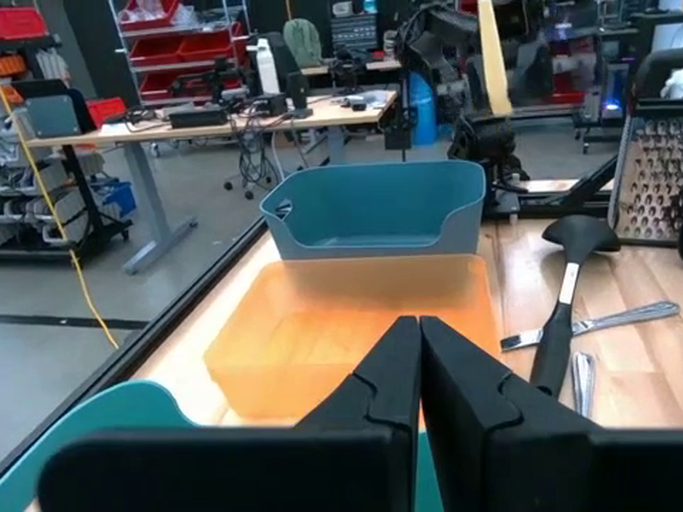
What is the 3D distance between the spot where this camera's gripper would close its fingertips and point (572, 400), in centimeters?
34.9

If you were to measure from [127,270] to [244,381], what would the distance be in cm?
258.9

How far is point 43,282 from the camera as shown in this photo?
109.71 inches

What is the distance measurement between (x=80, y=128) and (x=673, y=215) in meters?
2.603

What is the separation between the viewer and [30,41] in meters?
2.532

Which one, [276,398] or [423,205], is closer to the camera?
[276,398]

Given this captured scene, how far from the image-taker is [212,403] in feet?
1.484

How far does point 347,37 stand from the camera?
147.32 inches

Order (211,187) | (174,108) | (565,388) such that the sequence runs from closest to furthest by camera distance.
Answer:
(565,388) < (174,108) < (211,187)

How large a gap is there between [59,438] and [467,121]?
0.616 meters

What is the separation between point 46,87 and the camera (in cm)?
238.5

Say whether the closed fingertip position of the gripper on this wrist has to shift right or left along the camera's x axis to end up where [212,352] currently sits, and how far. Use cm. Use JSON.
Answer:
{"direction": "left", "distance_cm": 13.4}

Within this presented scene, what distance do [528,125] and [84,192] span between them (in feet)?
11.379

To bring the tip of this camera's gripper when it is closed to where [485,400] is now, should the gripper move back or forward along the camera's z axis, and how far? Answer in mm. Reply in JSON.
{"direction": "back", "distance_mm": 44}

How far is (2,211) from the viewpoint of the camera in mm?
2876

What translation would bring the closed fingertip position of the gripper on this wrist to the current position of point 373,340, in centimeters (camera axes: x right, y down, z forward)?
(1.7, 7.2, 39.3)

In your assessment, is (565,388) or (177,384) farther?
(177,384)

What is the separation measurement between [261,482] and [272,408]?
405 millimetres

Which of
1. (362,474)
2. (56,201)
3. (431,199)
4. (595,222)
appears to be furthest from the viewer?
(56,201)

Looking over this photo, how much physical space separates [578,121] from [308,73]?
215.4cm

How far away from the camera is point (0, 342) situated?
2256mm

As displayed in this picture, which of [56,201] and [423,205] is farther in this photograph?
[56,201]

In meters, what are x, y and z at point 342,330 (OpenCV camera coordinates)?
(0.002, 0.085, 0.527)

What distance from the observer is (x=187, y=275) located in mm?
2625

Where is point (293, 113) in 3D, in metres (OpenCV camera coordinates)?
(-0.225, -0.688, 2.249)

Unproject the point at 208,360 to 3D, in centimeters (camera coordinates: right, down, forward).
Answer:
(-11.7, 9.3, 41.7)

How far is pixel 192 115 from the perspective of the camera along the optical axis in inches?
89.20
